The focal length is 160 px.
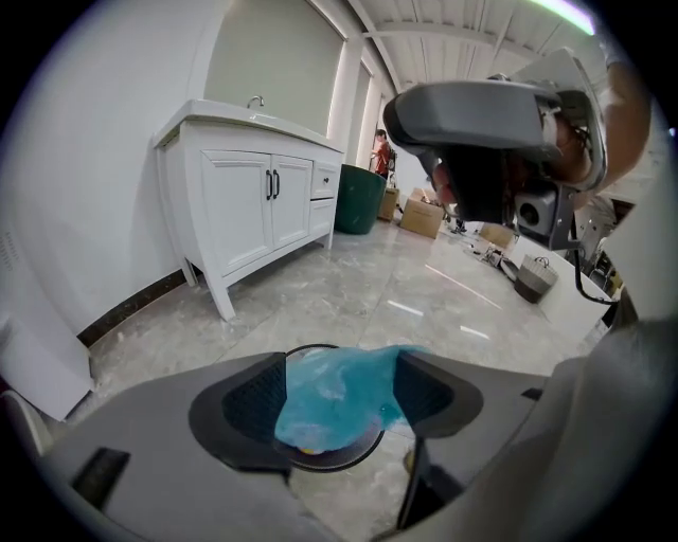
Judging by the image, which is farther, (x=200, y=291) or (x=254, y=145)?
(x=200, y=291)

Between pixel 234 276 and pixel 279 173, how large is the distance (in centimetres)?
49.3

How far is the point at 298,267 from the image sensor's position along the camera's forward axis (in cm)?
107.2

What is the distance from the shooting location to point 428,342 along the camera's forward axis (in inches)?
26.29

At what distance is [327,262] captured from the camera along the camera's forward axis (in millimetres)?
1185

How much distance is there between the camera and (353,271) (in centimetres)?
112.0

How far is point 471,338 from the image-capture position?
692 mm

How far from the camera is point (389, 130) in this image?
64 mm

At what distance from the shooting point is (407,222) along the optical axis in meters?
2.290

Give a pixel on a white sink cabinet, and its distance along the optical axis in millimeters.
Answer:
[254, 211], 595 millimeters

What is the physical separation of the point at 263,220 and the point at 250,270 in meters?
0.234

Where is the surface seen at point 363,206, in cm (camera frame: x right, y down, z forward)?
(24.2, -66.7, 154.8)

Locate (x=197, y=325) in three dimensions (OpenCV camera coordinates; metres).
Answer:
(-0.650, 0.244, 0.567)

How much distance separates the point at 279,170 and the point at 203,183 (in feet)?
1.106

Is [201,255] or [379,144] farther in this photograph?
[379,144]

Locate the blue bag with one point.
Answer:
[334,396]

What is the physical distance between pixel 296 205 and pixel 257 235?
279mm

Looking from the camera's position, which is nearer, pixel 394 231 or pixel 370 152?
pixel 394 231

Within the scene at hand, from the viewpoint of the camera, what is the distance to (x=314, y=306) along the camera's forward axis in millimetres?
792
